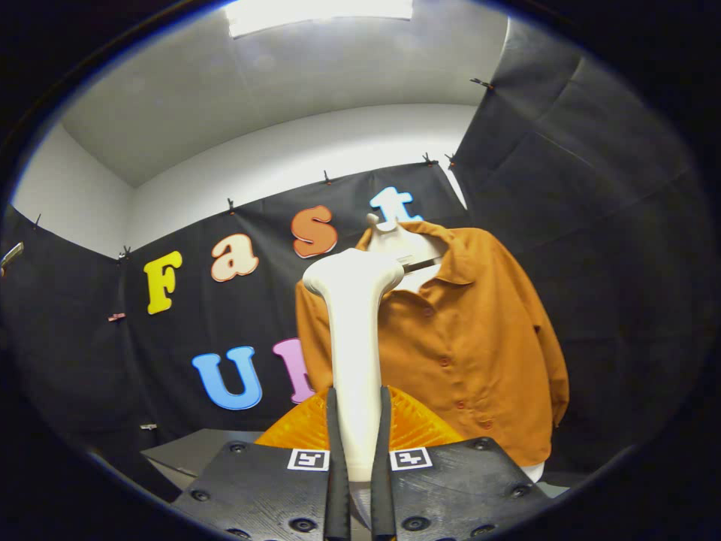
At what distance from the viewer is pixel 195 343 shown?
85.9cm

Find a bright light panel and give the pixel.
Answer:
(318,14)

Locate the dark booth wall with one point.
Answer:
(588, 210)

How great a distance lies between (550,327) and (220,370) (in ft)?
3.67

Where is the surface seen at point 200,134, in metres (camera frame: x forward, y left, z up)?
(1.298, 1.225, 1.217)

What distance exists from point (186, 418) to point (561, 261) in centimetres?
168.7

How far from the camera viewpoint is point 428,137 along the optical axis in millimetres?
1401

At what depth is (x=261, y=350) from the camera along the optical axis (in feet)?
2.87

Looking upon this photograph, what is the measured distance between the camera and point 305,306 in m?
0.43

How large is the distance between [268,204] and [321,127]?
0.87 m

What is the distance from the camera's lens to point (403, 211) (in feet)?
3.69

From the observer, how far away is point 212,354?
84.9 centimetres

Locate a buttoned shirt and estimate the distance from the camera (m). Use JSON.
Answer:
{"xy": [475, 337], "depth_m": 0.355}

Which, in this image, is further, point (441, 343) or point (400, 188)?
point (400, 188)

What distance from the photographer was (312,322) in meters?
0.41

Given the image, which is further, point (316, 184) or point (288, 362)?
point (316, 184)

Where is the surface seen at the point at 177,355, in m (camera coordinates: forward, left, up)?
(0.826, 0.835, -0.430)

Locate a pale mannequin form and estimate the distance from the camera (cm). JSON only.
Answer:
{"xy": [392, 239], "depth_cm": 46.3}

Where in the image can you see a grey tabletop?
[190, 451]

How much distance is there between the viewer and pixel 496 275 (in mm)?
391

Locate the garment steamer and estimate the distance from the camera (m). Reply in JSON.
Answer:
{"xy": [355, 337], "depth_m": 0.144}

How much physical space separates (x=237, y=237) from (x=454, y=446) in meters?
1.19
